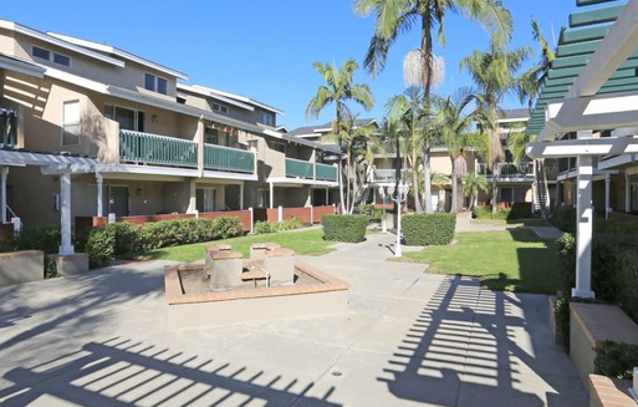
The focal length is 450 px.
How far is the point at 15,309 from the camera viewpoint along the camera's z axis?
774cm

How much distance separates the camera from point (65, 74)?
50.5 ft

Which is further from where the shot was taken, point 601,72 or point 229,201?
point 229,201

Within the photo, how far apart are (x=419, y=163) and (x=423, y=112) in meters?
19.6

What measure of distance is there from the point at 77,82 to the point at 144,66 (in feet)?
19.4

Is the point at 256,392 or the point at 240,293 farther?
the point at 240,293

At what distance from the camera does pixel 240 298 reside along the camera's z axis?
692cm

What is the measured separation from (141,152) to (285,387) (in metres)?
13.7

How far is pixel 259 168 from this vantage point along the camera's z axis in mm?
25514

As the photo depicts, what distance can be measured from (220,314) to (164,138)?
12261 millimetres

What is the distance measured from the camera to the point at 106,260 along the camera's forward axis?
1297 centimetres

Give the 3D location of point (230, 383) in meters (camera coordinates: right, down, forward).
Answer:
(-0.91, 1.85, 4.73)

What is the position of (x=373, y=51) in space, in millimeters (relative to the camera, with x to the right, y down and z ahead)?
(2226, -6203, 18400)

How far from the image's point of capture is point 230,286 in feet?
25.9

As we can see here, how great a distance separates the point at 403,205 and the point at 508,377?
3431 cm

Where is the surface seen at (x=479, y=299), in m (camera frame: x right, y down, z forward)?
(3.04, 1.81, 8.78)

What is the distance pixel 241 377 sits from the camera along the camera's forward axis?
4897mm

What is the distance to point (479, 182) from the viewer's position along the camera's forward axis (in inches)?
1447

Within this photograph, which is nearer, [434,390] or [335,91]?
[434,390]

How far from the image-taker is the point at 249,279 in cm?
835

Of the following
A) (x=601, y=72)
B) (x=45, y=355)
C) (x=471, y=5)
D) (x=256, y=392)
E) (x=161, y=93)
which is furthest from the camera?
(x=161, y=93)

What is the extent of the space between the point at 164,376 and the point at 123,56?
18.5 meters

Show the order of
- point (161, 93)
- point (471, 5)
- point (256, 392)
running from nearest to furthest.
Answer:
point (256, 392), point (471, 5), point (161, 93)
